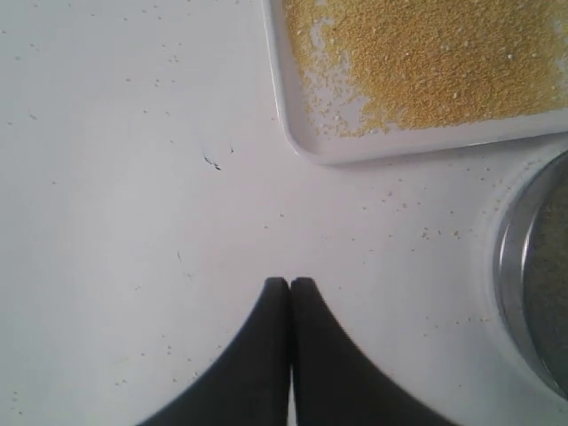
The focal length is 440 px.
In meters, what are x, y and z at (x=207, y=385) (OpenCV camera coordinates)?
(-0.012, 0.030, 0.070)

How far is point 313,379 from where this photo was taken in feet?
0.234

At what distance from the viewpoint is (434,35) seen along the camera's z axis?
0.313 m

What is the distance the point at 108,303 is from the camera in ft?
0.983

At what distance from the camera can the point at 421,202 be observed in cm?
31.4

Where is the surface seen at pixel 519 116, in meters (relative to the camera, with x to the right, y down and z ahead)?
(0.169, -0.055, 0.316)

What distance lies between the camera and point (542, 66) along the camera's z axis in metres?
0.318

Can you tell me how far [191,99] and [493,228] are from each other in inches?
9.21

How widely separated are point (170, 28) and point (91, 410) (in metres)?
0.267

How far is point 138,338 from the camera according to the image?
11.77 inches

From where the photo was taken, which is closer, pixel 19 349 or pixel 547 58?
pixel 19 349

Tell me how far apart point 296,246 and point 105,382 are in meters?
0.158

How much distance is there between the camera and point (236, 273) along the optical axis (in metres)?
0.304

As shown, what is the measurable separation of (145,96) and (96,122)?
0.128 feet

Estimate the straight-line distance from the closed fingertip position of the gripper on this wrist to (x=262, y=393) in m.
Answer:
0.053

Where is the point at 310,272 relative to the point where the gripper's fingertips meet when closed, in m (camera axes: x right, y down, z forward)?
(0.017, 0.024, 0.187)

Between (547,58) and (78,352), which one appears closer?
(78,352)

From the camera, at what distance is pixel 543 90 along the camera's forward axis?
1.041 ft

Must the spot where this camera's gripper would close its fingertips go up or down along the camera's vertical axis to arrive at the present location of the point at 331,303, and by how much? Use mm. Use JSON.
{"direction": "down", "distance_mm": 45}

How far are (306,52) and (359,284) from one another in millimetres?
169

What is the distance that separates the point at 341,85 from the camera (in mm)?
312

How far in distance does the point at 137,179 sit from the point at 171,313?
96mm

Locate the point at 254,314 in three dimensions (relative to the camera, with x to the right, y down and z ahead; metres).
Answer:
(-0.006, 0.026, 0.094)

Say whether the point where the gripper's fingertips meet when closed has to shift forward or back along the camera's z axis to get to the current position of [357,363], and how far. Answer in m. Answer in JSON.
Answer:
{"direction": "back", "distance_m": 0.043}
